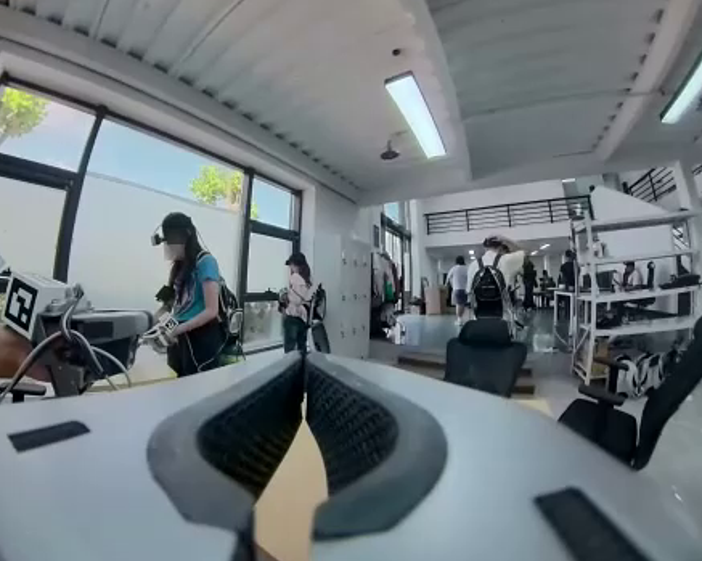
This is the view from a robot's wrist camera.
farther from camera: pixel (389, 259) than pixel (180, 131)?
yes
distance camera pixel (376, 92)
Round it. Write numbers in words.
one hundred seventy-four centimetres
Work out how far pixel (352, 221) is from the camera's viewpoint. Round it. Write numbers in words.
four hundred two centimetres
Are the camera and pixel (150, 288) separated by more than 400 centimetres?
no
